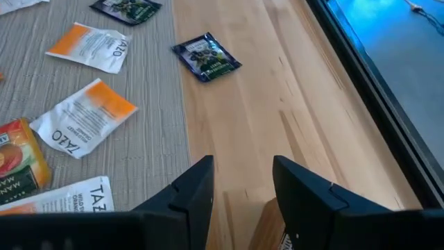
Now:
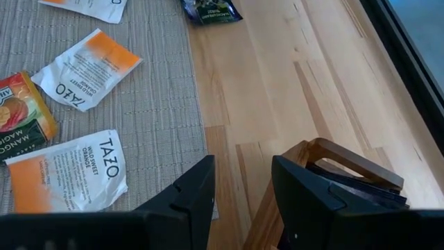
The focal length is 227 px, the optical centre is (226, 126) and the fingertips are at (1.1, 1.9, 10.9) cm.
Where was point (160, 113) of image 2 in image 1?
[151, 160]
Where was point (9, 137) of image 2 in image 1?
[0, 183]
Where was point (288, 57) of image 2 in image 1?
[274, 107]
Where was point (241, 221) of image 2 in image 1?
out of view
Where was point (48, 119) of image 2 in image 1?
[42, 166]
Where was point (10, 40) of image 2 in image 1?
[14, 88]
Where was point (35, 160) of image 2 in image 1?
[23, 207]
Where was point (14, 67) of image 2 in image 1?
[14, 113]
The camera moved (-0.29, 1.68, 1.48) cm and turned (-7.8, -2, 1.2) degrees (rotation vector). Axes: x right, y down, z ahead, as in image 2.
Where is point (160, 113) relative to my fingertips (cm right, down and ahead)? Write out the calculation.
Match in image 1: (151, 160)
Lens distortion: small
With the camera's turn undone = (151, 160) rotated by (7.8, 2, -1.2) degrees = (161, 130)
Shift in y = 130 - 113 = 17 px
Pixels from centre = 130 - 126 = 4 px
Depth = (focal length * move down - pixels from centre * move ahead) / shift = (227 * 1.68 - 4 * 1.48) / 17 = (381.36 - 5.92) / 17 = 375.44 / 17 = 22.1 cm
Right of the camera = (x - centre x) * depth / focal length = (160 - 226) * 22.1 / 227 = -6.4 cm
Down from the camera = (y - centre y) * depth / focal length = (113 - 126) * 22.1 / 227 = -1.3 cm
From the fingertips = (right, down, depth) - fingertips = (-6.4, -1.3, 22.1) - (1.1, 1.9, 10.9) = (-7.5, -3.2, 11.2) cm
Between the fingers? no
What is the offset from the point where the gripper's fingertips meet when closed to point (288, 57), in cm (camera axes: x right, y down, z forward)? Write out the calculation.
Match in image 1: (274, 107)
Lens distortion: small
With the camera's turn undone = (274, 107) rotated by (7.8, 2, -1.2) degrees = (283, 74)
Shift in y = 74 - 57 = 17 px
Pixels from centre = 74 - 126 = -52 px
Depth = (focal length * move down - pixels from centre * move ahead) / shift = (227 * 1.68 - (-52) * 1.48) / 17 = (381.36 - (-76.96)) / 17 = 458.32 / 17 = 27.0 cm
Right of the camera: about 7.5 cm
Down from the camera: about -8.1 cm
From the fingertips = (right, down, depth) - fingertips = (7.5, -8.1, 27.0) - (1.1, 1.9, 10.9) = (6.4, -10.0, 16.1) cm
Between the fingers? no
